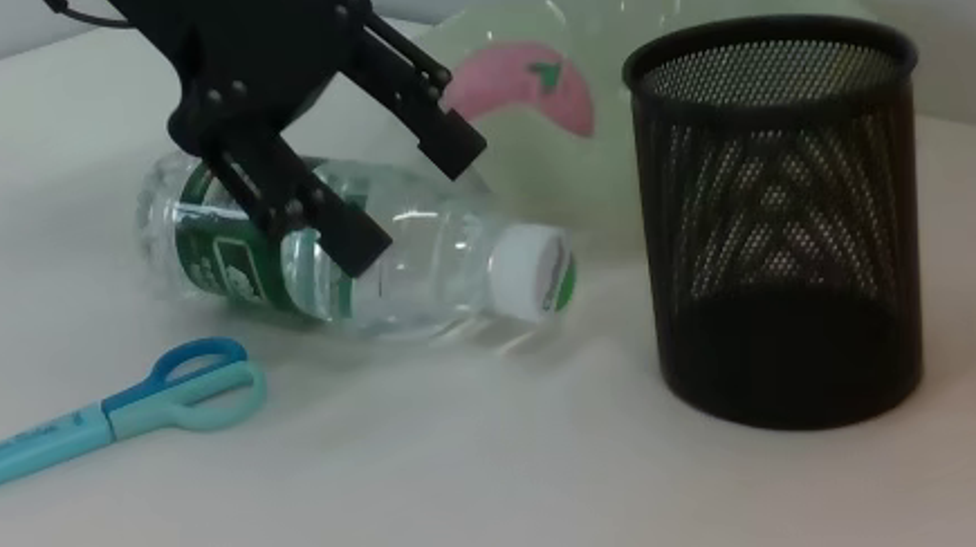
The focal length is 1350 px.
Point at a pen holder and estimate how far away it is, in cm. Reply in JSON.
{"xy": [772, 119], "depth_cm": 37.2}
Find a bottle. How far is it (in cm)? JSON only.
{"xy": [458, 263], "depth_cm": 46.4}
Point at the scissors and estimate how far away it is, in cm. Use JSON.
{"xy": [173, 397], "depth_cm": 46.7}
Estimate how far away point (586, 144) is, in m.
0.517
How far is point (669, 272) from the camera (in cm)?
41.3
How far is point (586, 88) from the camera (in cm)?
59.8
